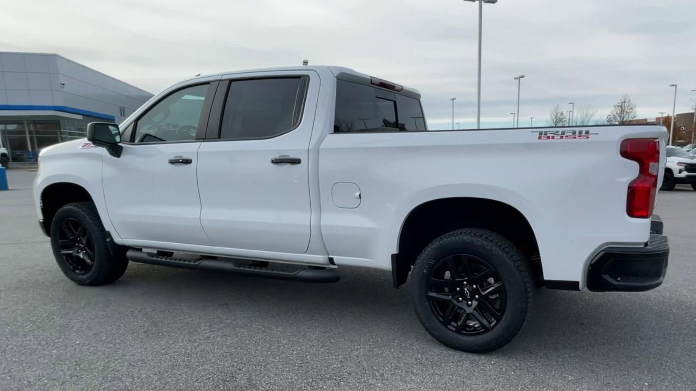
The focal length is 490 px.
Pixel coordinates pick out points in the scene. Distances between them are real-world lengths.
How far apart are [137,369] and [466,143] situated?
2.53 m

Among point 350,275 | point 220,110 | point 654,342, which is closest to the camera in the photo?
point 654,342

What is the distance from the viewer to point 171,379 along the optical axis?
9.72 ft

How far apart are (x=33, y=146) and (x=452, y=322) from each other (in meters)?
44.3

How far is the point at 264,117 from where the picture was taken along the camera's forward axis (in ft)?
13.1

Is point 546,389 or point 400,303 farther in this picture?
point 400,303

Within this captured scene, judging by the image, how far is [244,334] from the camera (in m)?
3.67

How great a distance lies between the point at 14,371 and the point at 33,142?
140ft

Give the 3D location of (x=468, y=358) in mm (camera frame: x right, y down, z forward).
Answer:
(801, 1086, 3254)

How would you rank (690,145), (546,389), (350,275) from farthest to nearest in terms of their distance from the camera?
1. (690,145)
2. (350,275)
3. (546,389)

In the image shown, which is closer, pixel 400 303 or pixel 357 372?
pixel 357 372

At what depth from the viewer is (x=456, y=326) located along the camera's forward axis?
334 centimetres

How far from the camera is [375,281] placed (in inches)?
202

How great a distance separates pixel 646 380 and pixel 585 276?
72 cm

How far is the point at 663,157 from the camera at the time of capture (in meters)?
2.87

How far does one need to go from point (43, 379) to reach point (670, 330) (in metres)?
4.37

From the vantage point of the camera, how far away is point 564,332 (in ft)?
12.1

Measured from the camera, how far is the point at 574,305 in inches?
169

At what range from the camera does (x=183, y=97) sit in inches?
173

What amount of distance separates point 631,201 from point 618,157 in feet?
0.86

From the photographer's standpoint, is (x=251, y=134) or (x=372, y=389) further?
(x=251, y=134)

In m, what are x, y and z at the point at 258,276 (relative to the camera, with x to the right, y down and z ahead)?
(-0.70, 0.63, 3.84)

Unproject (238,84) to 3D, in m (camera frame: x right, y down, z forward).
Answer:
(-0.91, -0.92, 4.16)
